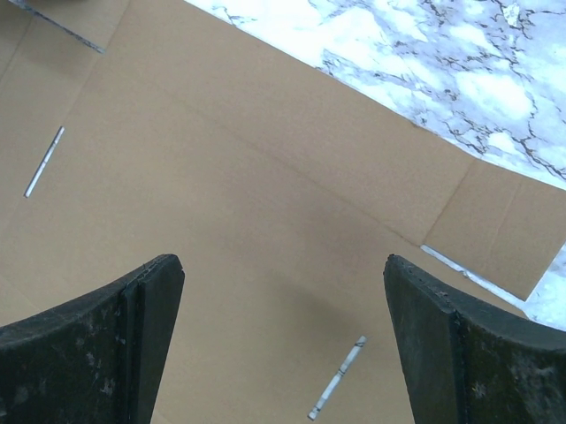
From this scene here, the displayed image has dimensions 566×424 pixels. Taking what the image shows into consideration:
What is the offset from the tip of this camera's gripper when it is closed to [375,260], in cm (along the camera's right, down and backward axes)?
(5.4, 0.8, -7.3)

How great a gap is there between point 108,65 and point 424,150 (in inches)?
8.89

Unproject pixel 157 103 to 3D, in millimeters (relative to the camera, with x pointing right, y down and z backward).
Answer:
(-86, -74, -266)

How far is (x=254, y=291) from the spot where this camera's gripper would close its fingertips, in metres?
0.097

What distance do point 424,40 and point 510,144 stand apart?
0.257 ft

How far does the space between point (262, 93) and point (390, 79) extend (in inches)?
3.14

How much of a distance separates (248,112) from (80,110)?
12.9cm

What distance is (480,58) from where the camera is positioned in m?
0.214

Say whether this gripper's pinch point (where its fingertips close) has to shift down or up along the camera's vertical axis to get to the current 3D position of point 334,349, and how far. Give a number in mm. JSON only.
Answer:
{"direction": "down", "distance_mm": 62}

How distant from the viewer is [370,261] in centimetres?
22.3

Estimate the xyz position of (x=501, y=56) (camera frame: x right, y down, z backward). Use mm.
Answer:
(124, -88, -211)

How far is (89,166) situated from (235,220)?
118 millimetres

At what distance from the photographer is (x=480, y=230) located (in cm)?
20.9

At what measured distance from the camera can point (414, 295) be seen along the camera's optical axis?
11.0cm

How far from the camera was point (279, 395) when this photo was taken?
232 millimetres

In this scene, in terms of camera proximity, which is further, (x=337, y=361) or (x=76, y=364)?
(x=337, y=361)

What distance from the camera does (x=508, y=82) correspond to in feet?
0.688

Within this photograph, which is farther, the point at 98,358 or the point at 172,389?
the point at 172,389

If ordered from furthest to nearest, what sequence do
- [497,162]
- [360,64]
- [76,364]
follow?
[360,64] > [497,162] > [76,364]

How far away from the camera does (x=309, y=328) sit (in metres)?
0.230

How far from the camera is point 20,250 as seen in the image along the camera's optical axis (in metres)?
0.288

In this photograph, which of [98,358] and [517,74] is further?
[517,74]

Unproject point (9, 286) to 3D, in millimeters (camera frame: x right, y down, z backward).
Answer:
(-203, 56, -289)

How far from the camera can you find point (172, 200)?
258mm

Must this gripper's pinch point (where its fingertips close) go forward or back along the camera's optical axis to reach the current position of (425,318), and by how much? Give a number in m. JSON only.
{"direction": "back", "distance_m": 0.049}

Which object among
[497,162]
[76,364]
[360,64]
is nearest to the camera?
[76,364]
